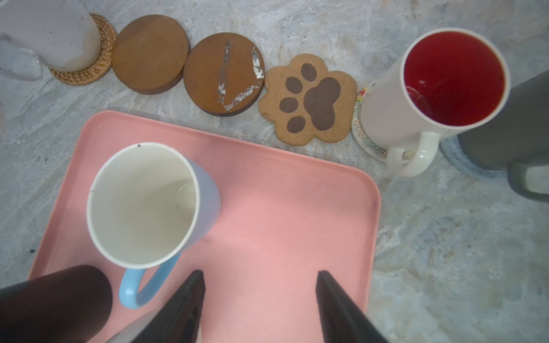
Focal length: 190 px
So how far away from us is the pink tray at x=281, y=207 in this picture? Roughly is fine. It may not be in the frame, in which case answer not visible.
roughly 237 mm

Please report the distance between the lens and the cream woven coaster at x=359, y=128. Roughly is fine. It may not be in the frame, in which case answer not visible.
roughly 247 mm

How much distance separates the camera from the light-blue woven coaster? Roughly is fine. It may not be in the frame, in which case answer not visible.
roughly 232 mm

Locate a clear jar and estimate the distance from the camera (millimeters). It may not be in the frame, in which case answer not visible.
not visible

